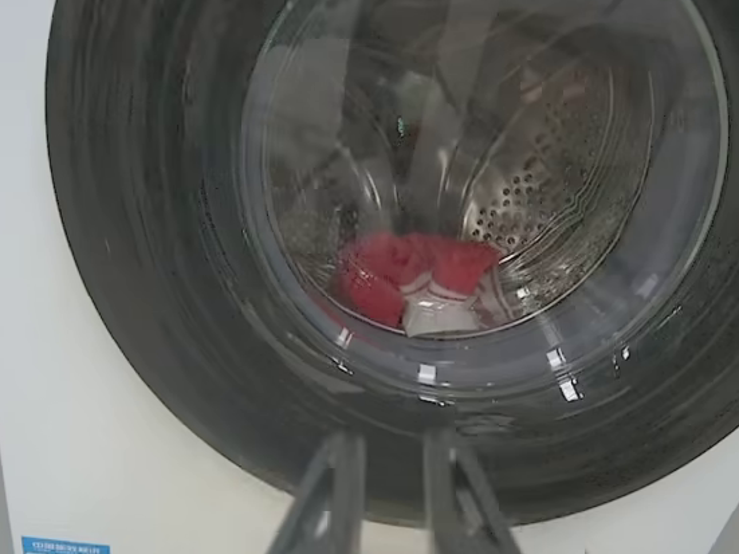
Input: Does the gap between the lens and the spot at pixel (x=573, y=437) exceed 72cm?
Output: No.
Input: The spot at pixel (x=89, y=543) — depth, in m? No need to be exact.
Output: About 0.50m.
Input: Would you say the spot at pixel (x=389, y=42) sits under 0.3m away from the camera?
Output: No.
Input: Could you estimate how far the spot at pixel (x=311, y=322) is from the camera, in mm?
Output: About 442mm.
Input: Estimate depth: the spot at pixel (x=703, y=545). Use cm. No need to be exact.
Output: About 53cm.
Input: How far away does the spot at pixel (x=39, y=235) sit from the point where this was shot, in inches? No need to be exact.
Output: About 15in.
